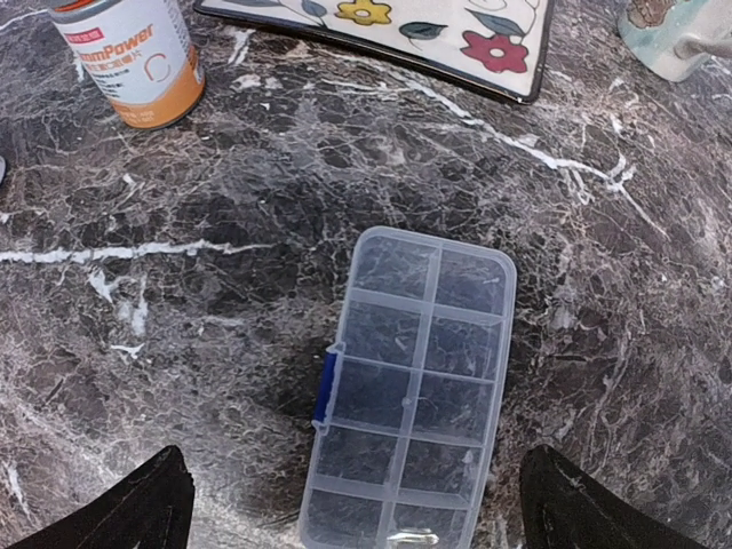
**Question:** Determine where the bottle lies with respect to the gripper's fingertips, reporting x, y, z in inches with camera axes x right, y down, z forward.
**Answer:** [-3.7, -5.8, 1.3]

